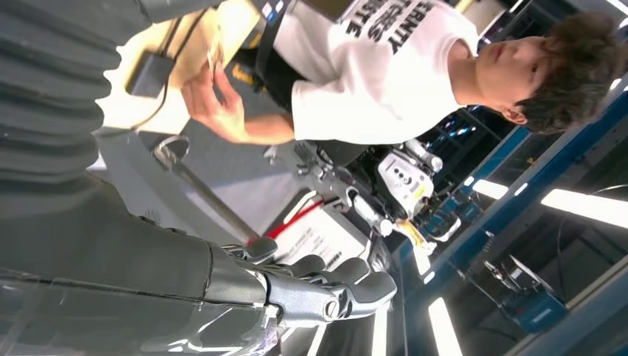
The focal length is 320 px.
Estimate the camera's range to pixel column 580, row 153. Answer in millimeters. 3479
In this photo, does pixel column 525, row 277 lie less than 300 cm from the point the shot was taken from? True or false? true
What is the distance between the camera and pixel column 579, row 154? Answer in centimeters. 348.9
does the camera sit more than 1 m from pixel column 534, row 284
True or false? true
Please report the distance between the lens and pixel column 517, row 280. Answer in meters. 1.835
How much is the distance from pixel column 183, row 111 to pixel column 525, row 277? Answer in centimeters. 202.3
